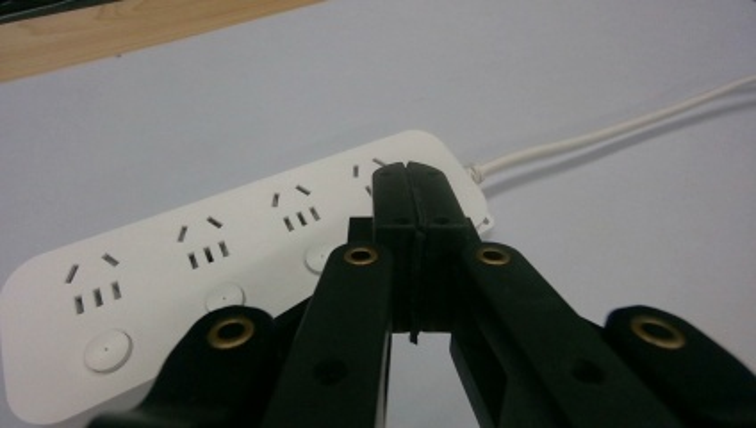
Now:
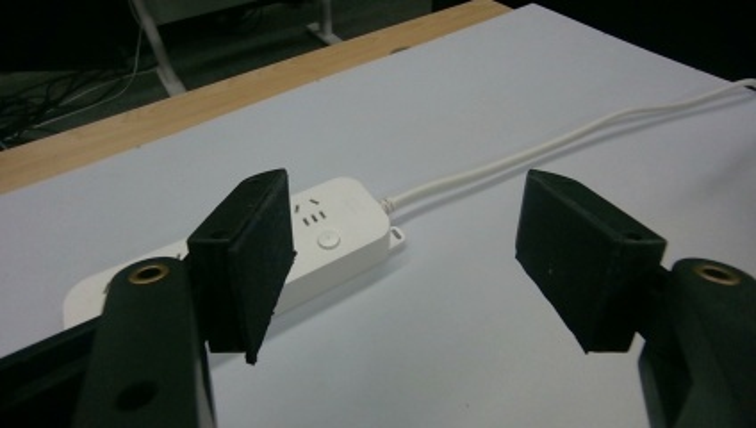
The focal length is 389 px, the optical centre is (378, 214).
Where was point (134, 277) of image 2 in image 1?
on the gripper
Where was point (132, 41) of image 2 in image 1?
out of view
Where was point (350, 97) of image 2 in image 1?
[403, 19]
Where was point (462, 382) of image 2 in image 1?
out of view
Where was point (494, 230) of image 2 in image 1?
[601, 220]
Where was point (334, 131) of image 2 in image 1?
[386, 62]
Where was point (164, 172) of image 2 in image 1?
[157, 95]
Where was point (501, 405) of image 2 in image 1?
out of view
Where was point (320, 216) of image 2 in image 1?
hidden
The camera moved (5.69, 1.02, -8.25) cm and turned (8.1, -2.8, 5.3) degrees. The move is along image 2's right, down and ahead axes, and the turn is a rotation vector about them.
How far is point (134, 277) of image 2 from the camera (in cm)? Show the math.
In image 1: it moves with the camera, so can't triangulate
Depth by eye ≈ 7.2 cm
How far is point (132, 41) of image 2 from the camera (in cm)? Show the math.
In image 1: out of view, so can't triangulate
Depth by eye ≈ 169.3 cm
